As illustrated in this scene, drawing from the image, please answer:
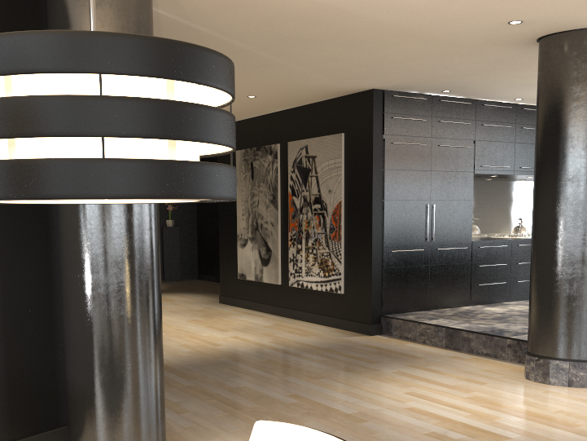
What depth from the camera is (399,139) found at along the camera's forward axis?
8306 millimetres

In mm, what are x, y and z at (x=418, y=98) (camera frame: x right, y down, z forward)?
(1406, -1364, 8423)

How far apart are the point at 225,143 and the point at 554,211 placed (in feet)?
16.1

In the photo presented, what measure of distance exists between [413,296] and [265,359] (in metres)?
2.40

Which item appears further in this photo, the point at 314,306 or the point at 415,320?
the point at 314,306

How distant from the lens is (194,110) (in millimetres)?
1255

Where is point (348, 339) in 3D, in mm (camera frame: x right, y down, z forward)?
(607, 1316, 7899)

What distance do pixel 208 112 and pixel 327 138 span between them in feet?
24.8

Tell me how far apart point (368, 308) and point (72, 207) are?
16.3 feet

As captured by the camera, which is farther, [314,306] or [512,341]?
[314,306]

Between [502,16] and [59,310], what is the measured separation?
361cm

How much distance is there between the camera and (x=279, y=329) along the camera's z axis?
8.61 meters

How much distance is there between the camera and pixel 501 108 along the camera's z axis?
363 inches

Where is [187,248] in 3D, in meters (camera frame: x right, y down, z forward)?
(-2.27, 0.60, 15.41)

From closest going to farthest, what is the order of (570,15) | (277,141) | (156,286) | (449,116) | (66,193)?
(66,193) → (156,286) → (570,15) → (449,116) → (277,141)

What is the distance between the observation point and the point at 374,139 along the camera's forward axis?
813 centimetres

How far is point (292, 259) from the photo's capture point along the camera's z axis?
31.0 feet

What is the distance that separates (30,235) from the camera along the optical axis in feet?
13.3

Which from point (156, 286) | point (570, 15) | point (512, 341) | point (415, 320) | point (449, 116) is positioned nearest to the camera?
point (156, 286)

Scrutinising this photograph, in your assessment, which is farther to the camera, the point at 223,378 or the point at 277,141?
the point at 277,141

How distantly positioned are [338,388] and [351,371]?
648mm

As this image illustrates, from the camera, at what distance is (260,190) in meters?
10.1

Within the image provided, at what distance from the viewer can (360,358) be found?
6855 millimetres
